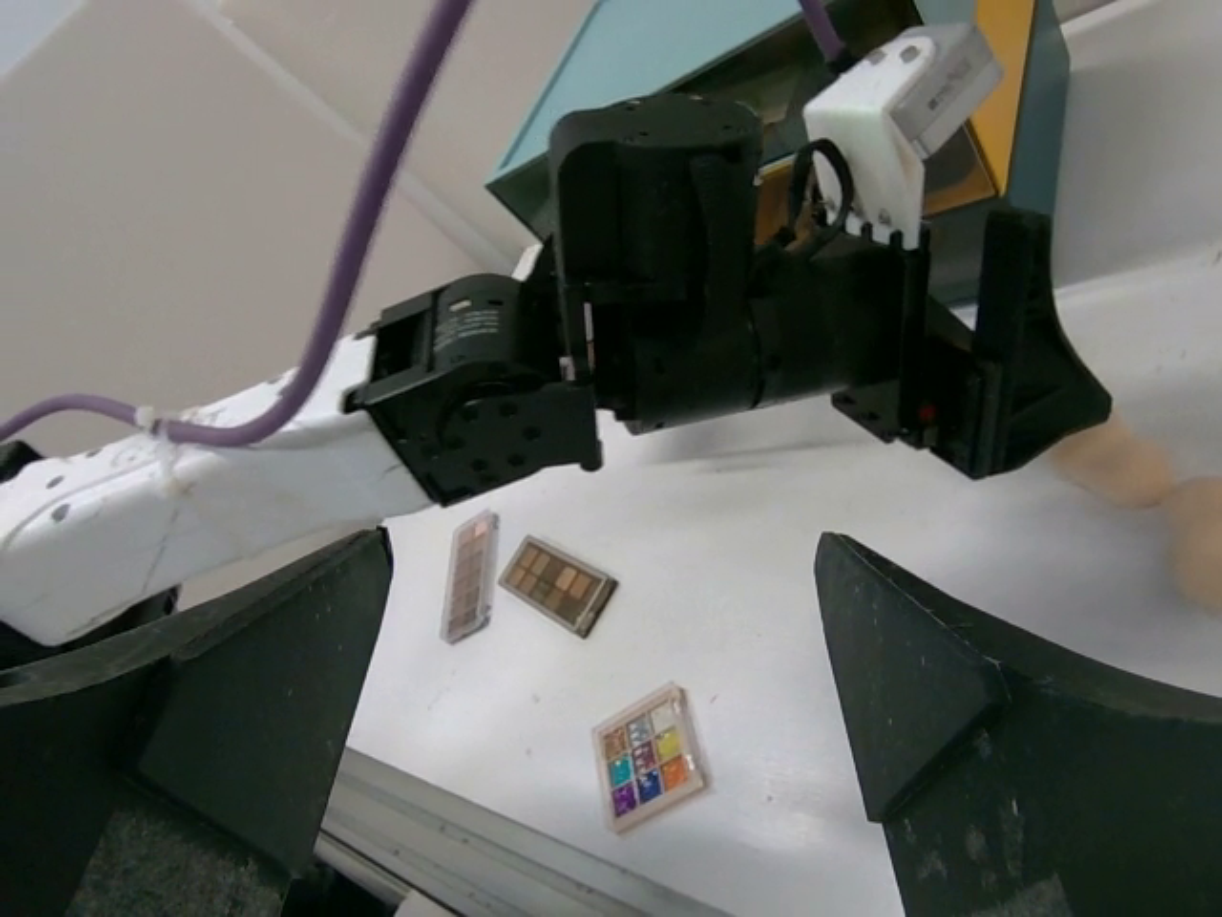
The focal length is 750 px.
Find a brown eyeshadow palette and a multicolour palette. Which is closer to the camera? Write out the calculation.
Brown eyeshadow palette: at (545, 577), depth ~ 63.4 cm
Multicolour palette: at (652, 768), depth ~ 46.5 cm
Compare the depths: 46.5 < 63.4
Closer to the camera: multicolour palette
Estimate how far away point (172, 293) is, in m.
0.823
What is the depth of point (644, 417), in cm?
27.8
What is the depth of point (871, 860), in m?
0.360
